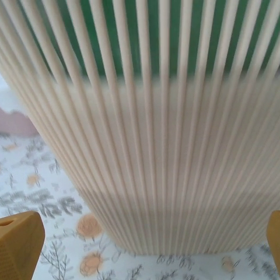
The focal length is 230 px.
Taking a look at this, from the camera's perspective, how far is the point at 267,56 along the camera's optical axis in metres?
0.069

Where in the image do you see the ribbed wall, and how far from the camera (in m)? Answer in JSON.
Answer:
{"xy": [159, 134], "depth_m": 0.094}

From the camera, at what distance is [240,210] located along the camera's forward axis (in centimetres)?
14.8

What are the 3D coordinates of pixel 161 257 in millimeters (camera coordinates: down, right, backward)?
(114, 21, -220)

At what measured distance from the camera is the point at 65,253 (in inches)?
9.05

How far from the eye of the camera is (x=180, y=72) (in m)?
0.071

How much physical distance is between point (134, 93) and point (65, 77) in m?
0.024

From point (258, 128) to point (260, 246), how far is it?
18.1 cm

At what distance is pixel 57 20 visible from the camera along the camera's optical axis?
64 millimetres

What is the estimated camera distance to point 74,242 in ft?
0.779

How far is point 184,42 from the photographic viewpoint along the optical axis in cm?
6.3

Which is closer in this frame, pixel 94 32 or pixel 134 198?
pixel 94 32

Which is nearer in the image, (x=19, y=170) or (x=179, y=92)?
(x=179, y=92)

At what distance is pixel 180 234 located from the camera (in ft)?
0.586

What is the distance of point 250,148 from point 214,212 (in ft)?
0.215

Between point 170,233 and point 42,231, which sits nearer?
point 42,231

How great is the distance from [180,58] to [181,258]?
206 mm

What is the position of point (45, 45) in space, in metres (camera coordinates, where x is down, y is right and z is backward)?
(-0.029, -0.028, -0.070)
